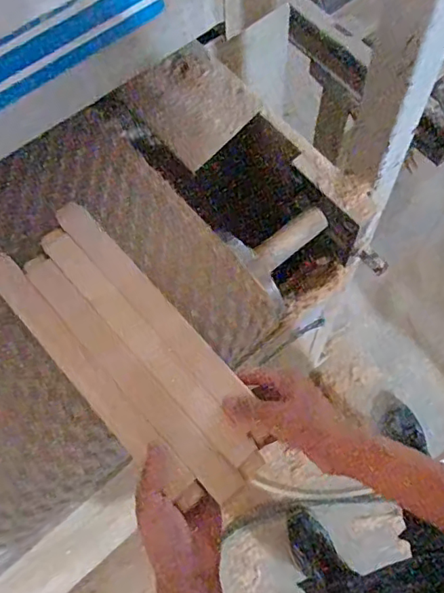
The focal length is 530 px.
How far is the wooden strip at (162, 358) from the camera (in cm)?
52.6
